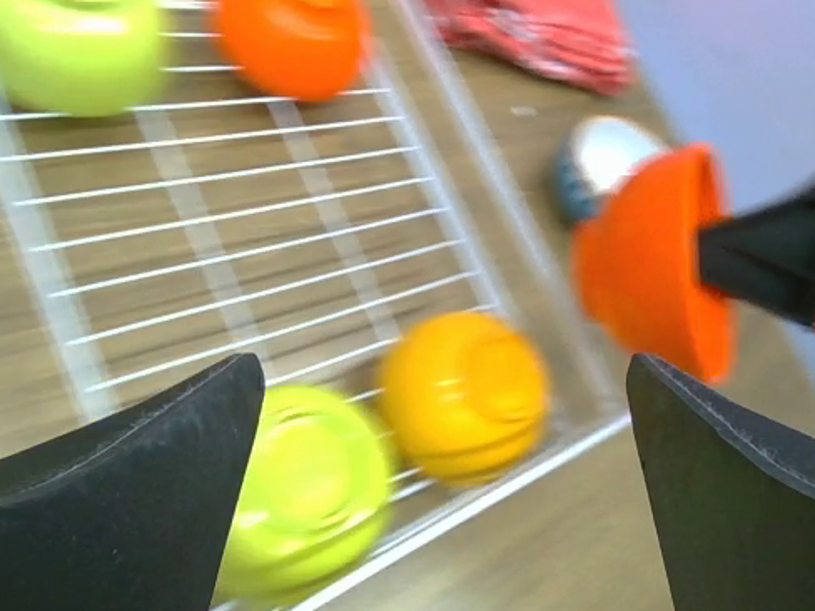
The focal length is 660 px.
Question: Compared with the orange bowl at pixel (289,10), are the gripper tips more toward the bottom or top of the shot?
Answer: bottom

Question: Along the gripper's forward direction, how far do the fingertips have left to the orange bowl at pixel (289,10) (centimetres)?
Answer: 32.0 cm

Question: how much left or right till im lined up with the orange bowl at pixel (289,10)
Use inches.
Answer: 4.3 in left

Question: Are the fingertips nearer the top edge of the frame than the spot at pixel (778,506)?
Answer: yes

